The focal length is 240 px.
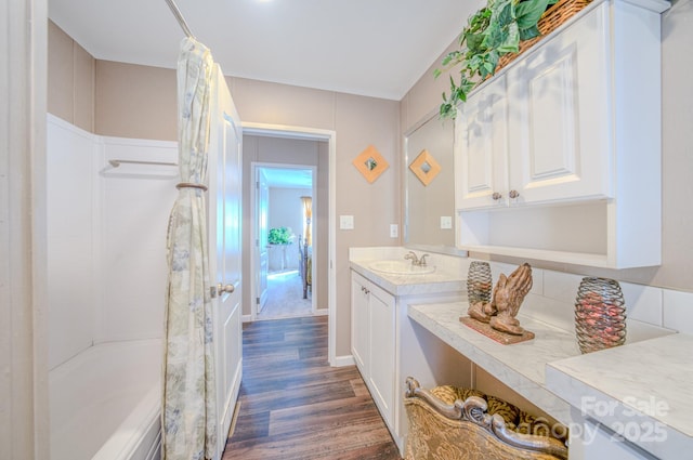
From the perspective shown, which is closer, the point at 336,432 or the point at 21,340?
the point at 21,340

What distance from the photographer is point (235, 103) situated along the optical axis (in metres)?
1.96

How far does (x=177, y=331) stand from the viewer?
101cm

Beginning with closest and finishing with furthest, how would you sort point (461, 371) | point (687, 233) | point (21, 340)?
point (21, 340), point (687, 233), point (461, 371)

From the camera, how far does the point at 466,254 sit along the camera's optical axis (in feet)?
4.96

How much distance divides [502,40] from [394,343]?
4.55 feet

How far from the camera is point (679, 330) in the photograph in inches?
26.3

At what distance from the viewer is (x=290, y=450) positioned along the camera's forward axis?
1309mm

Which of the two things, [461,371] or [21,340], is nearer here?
[21,340]

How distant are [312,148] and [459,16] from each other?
2.28m

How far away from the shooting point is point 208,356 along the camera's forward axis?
42.2 inches

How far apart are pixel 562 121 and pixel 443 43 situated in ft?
4.22

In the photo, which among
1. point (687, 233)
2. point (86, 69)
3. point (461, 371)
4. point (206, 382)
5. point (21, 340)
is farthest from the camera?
point (86, 69)

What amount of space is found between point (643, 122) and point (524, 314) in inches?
31.7

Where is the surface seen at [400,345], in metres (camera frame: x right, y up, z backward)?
(0.29, -0.62, -1.27)

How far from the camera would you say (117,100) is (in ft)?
5.81

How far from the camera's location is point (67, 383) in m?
1.35

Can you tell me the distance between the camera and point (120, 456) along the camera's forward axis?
0.83 meters

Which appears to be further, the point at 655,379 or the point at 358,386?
the point at 358,386

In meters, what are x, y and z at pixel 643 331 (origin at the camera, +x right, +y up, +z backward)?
(0.91, -0.31, -0.73)

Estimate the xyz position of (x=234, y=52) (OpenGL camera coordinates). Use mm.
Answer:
(-813, 1288, -1727)

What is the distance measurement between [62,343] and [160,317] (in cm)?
48

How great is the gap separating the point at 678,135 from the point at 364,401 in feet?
6.45
